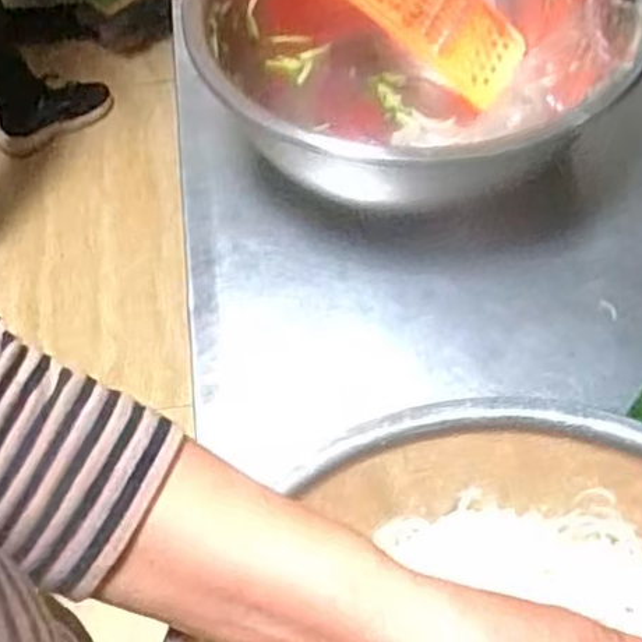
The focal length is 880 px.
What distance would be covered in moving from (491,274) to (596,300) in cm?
7.5

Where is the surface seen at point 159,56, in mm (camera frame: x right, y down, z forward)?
(-372, -607, 2011)

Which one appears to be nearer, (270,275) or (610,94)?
(610,94)

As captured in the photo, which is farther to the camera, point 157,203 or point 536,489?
point 157,203

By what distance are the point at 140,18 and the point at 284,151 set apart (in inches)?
55.08

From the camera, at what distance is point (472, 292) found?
0.638m

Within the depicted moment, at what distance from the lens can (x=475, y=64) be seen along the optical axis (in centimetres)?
73.3

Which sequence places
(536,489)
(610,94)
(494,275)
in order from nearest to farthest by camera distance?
(536,489)
(610,94)
(494,275)

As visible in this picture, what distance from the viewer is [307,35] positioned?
2.549 ft

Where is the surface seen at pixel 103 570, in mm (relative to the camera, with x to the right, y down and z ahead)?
(-84, 96, 337)

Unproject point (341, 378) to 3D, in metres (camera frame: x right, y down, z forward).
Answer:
(0.013, 0.039, 0.606)

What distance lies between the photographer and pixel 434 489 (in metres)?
0.494

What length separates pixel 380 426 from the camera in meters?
0.454

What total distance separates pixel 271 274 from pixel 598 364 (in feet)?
0.779

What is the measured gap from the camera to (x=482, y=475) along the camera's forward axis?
490 mm

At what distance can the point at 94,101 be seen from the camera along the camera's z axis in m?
1.886

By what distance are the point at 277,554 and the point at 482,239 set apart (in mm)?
383

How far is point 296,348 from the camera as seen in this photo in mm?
621

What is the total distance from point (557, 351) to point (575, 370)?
0.019m

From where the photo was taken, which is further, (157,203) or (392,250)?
(157,203)

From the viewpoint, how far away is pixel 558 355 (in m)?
0.613

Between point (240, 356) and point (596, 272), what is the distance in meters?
0.263

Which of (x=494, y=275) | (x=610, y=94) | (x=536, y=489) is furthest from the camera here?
(x=494, y=275)
